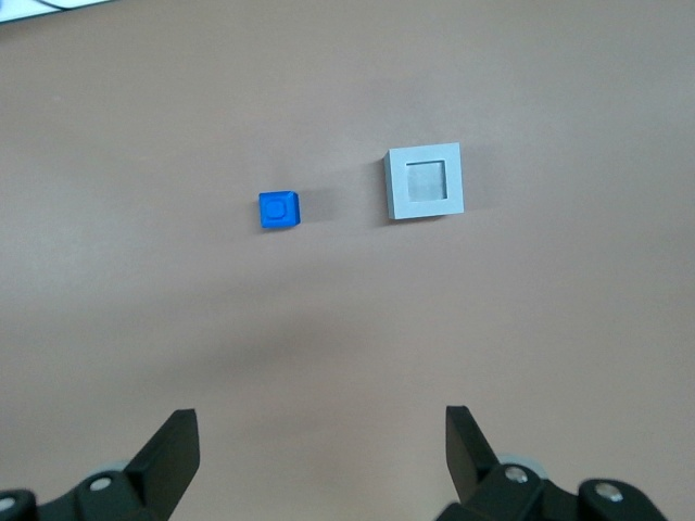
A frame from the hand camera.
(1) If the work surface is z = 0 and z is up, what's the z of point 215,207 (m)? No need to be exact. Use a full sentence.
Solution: Relative to the work surface, the height of point 215,207 is 0.00 m.
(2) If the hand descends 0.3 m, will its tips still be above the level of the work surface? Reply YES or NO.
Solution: YES.
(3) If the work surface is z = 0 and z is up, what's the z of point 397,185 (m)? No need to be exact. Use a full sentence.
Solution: Measured up from the work surface, point 397,185 is at 0.07 m.
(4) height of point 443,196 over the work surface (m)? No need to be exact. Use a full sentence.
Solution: Relative to the work surface, the height of point 443,196 is 0.07 m.
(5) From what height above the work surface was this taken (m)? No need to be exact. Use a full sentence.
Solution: The lens's height over the work surface is 0.62 m.
